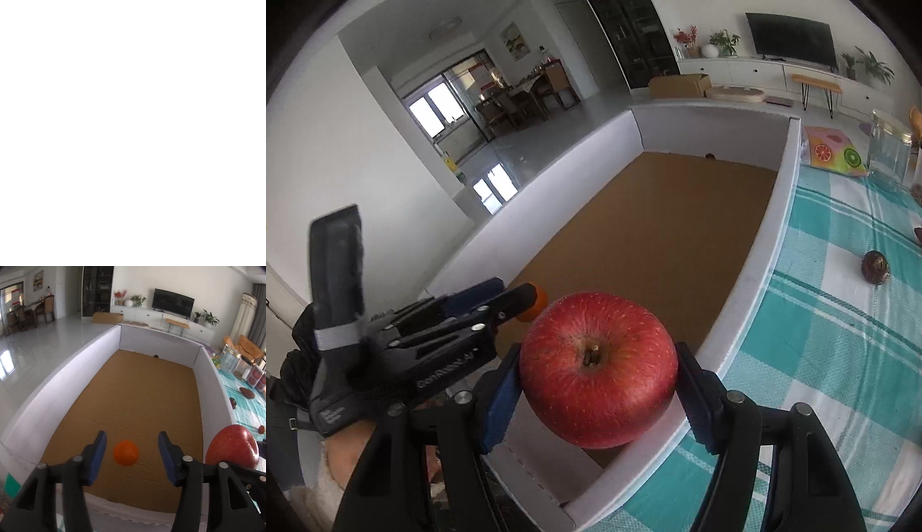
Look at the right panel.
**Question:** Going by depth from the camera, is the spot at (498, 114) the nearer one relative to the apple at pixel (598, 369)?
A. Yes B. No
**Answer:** B

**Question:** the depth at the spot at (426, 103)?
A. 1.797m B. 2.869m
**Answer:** B

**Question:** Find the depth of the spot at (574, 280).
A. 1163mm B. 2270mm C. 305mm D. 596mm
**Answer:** C

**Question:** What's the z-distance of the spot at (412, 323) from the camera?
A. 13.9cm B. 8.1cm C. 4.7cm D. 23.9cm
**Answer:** A

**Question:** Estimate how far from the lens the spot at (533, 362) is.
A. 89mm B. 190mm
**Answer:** A

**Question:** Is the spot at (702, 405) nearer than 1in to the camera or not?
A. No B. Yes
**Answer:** A

